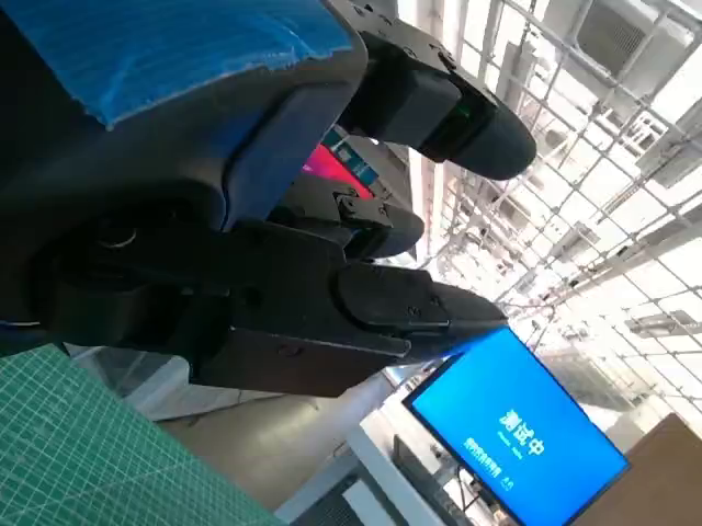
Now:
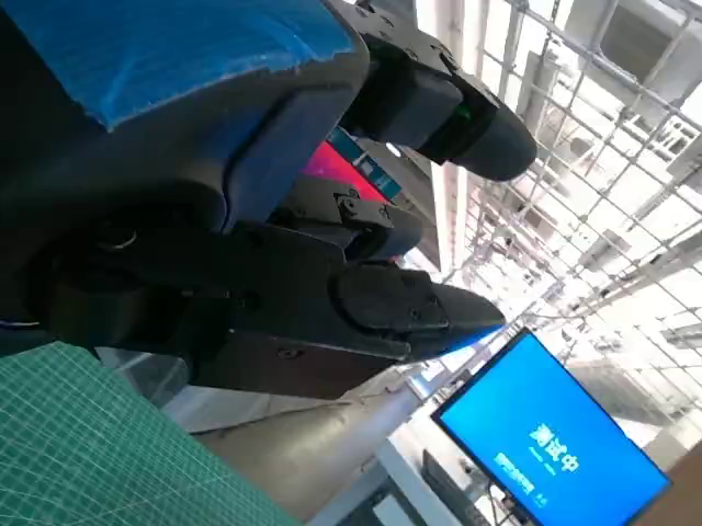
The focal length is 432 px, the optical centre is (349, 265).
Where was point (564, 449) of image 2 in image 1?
[531, 434]
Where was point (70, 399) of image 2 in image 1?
[15, 382]
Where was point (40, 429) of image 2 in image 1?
out of view
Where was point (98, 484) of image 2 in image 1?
[43, 473]
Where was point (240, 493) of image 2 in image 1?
[203, 480]
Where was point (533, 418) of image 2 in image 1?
[504, 404]
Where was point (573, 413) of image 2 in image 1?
[540, 399]
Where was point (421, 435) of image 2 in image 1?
[393, 421]
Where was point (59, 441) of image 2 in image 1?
[1, 427]
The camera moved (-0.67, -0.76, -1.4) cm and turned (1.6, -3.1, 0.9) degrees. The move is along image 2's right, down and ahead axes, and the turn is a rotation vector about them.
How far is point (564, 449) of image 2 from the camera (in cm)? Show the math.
Match in image 1: (531, 434)
Lens distortion: small
With the camera's turn undone = (531, 434) rotated by (-1.6, 3.1, -0.9) degrees = (564, 449)
Shift in x = 564 − 564 = 0 px, too small to triangulate
Depth ≈ 101.8 cm
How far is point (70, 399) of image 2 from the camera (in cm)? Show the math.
Match in image 1: (15, 382)
Lens distortion: small
With the camera's turn undone = (15, 382) rotated by (-1.6, 3.1, -0.9) degrees = (50, 395)
Shift in x = 50 − 70 = -20 px
Pixels from centre = 50 − 349 = -299 px
Depth = (focal length × move right − pixels from centre × move ahead) ÷ shift = (432 × (-0.67) − (-299) × (-1.4)) ÷ (-20) = (-289.44 − 418.6) ÷ (-20) = -708.04 ÷ (-20) = 35.4 cm
